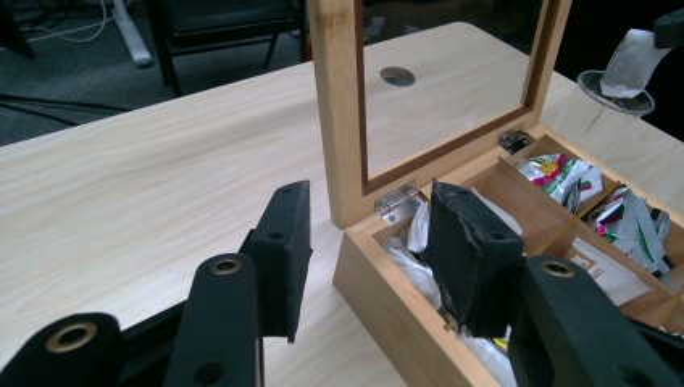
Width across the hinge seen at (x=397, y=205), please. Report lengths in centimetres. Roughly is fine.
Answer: 2
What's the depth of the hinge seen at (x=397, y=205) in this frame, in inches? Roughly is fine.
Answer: 9
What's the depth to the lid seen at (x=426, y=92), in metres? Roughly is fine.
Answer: 0.23
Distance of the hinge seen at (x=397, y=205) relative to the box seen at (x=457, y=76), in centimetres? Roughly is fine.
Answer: 10
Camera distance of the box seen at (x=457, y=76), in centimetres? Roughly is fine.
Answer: 24
